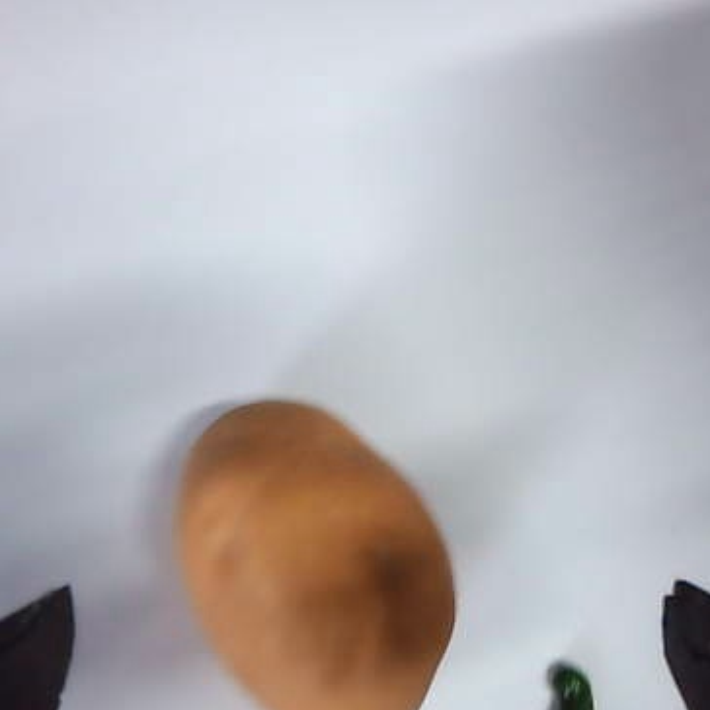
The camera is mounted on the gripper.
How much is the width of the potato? 3.5 in
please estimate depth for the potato 8.0 in
